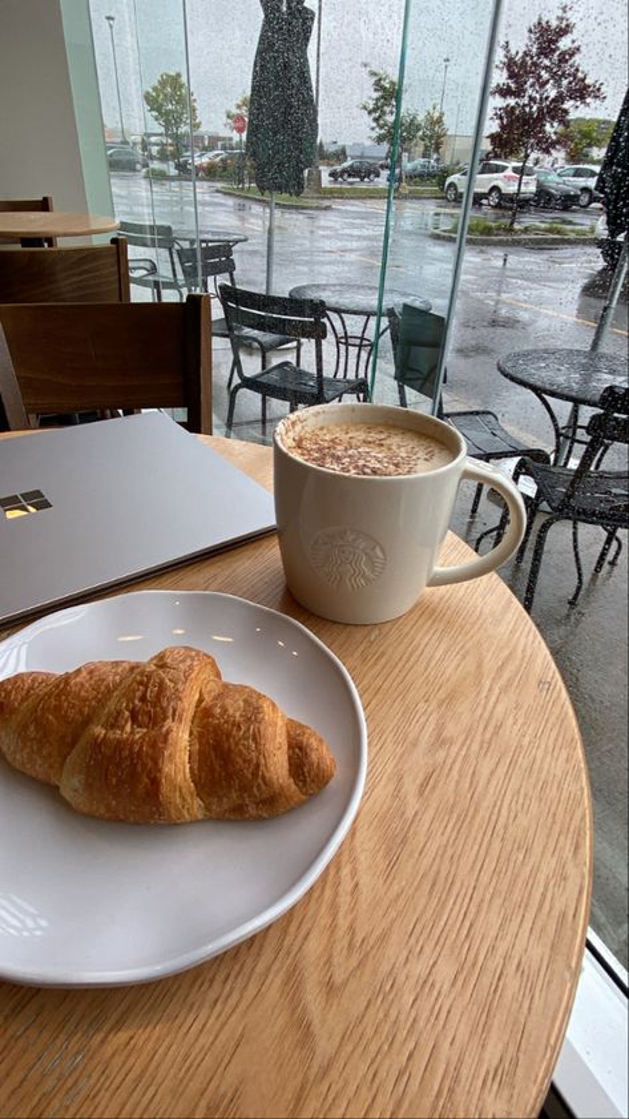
How far is the patio chair at column 422, row 378 from me, looking through this camera? Answer in meters. Leave out the unit. -> 2.90
Measured from the camera, is the surface at column 25, row 604 farther than the black metal patio table at column 358, row 309? Return a boolean. -> false
How much distance separates the camera from the surface at column 226, row 716? Answer in meters. Leave out the unit. -> 0.72
What is the distance between the camera and the surface at column 466, row 876? Answer in meters. Leave out the unit. -> 0.71
i need the depth for the surface at column 253, row 23
Answer in meters. Leave out the unit. -> 3.05
Can you estimate how far the black metal patio table at column 358, row 309 is from the patio chair at column 422, row 378? Answer in meters. Leave out the unit. -> 0.41
